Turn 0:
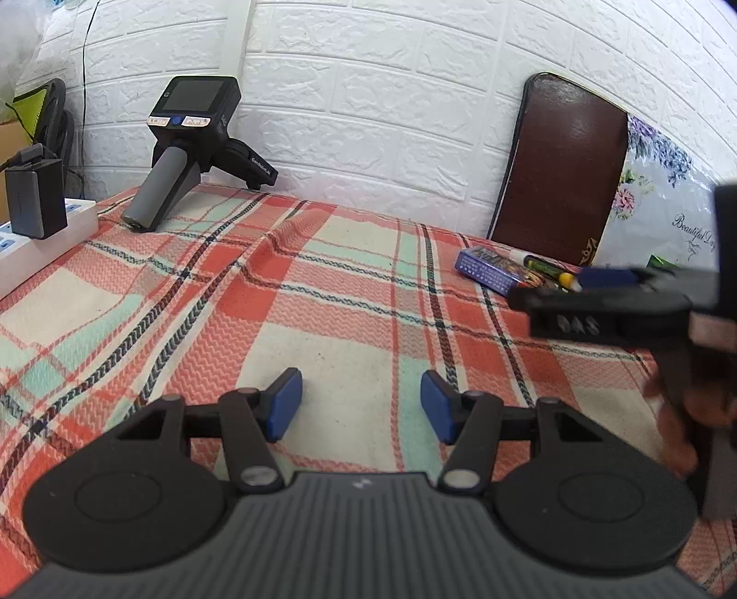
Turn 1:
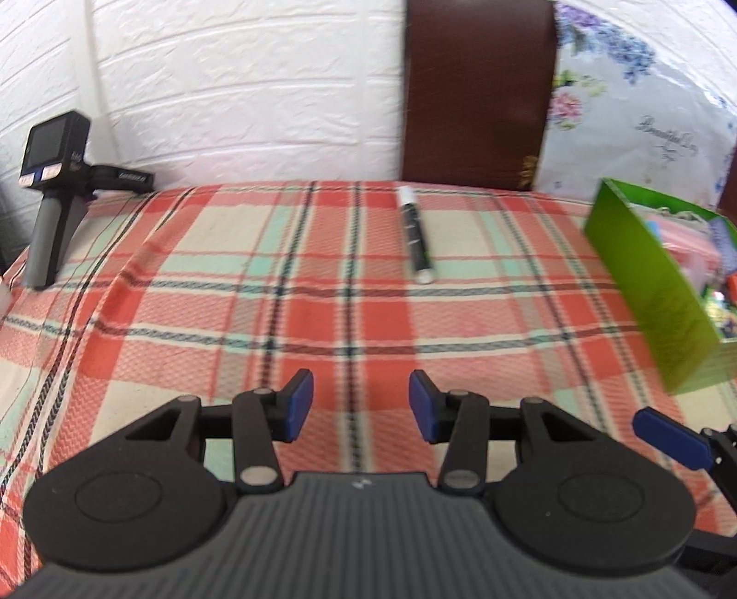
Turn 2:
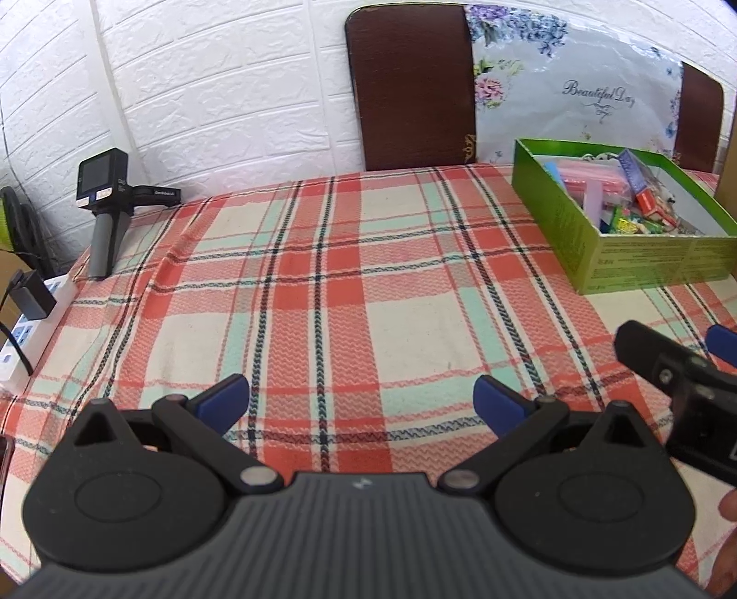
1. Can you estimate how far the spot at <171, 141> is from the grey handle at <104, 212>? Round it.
roughly 16 cm
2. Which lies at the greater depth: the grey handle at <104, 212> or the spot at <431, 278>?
the grey handle at <104, 212>
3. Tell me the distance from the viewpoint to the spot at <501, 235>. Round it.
roughly 33 cm
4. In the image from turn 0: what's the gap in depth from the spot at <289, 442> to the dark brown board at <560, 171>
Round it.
roughly 25 cm
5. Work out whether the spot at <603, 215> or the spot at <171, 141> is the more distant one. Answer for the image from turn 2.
the spot at <171, 141>
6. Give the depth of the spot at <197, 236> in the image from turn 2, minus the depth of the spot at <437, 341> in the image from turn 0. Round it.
19 cm
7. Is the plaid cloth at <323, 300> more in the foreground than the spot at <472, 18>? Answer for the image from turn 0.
yep
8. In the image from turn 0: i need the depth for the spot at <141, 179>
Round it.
roughly 43 cm
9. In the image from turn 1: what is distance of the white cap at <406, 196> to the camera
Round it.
roughly 31 cm
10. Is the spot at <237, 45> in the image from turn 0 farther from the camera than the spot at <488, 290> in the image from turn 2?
yep
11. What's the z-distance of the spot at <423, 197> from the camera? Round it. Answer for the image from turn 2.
roughly 40 cm
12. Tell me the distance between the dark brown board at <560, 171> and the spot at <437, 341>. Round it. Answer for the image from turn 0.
roughly 33 cm
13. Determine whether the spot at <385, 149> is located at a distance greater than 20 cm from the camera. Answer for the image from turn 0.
yep
